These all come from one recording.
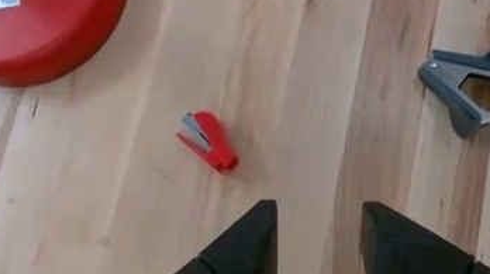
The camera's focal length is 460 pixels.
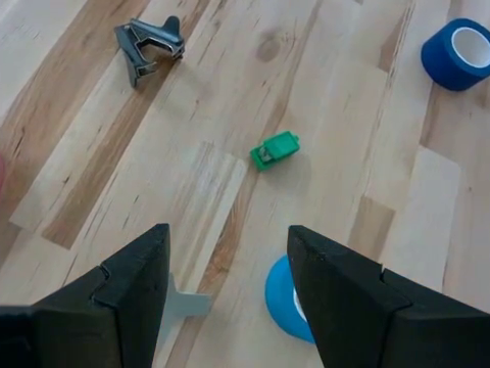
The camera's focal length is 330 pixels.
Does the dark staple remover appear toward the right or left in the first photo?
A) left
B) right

B)

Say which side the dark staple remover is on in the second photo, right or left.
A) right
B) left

B)

